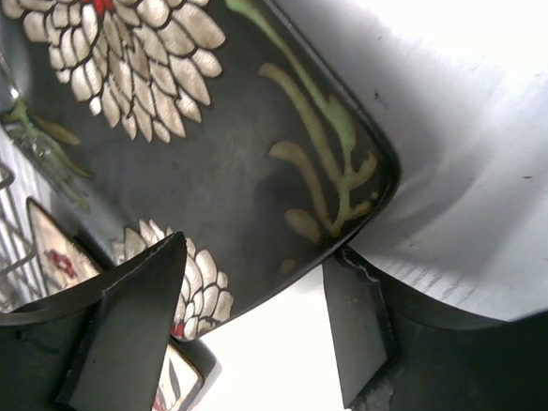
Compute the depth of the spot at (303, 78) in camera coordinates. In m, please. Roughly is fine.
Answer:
0.10
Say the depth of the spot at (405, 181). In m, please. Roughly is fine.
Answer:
0.12
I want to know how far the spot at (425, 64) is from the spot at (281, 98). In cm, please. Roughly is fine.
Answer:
4
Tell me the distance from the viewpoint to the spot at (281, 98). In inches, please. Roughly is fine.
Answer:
4
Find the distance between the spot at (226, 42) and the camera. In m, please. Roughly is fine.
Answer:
0.11
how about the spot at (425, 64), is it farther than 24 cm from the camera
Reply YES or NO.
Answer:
NO
